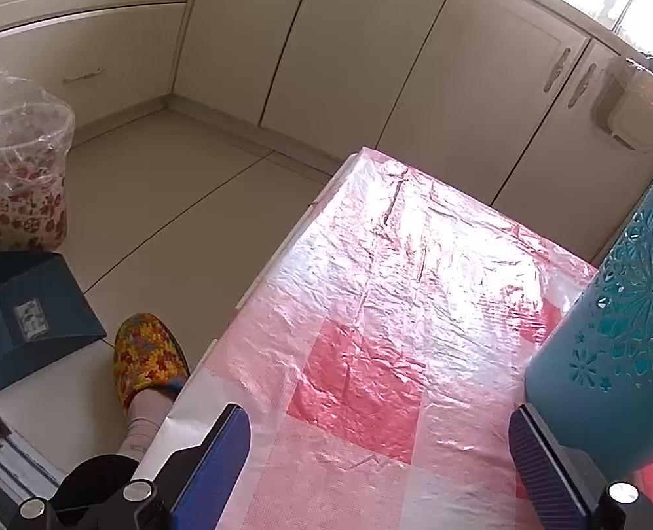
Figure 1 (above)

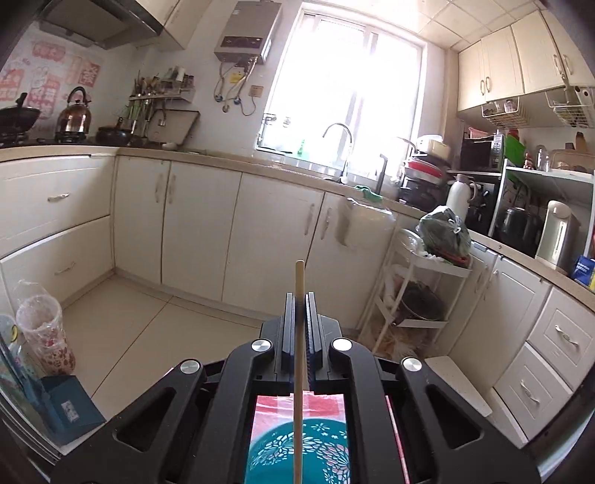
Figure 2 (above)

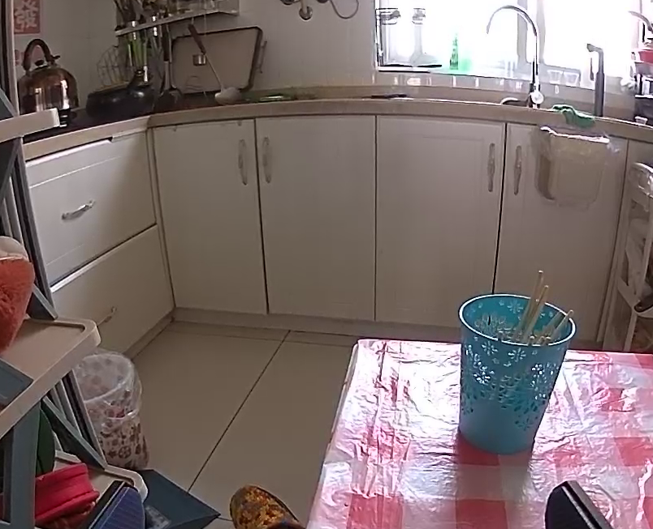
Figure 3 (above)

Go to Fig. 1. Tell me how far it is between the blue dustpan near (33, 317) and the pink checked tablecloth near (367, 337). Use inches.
25.5 in
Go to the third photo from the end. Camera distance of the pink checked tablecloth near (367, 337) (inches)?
Close to 7.4 in.
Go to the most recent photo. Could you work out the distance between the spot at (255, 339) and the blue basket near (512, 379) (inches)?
Around 50.6 in, point to point.
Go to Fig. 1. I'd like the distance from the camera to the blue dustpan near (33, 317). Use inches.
Approximately 22.0 in.
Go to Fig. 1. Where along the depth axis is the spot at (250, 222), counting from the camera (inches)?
The depth is 38.2 in.
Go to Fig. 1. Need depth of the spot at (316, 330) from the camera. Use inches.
I'd estimate 7.1 in.
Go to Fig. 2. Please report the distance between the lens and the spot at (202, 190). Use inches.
It's about 37.9 in away.
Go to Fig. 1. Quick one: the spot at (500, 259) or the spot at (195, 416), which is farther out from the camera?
The spot at (500, 259), it's more distant.
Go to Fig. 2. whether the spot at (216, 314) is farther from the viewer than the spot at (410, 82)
Nope.
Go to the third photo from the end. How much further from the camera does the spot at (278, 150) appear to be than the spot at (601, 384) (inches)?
by 42.9 in
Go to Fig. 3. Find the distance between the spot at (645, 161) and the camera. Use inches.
Close to 48.4 in.
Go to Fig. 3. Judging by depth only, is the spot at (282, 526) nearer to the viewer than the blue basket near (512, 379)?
Nope.
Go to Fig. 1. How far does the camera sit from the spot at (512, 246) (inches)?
Approximately 12.5 in.
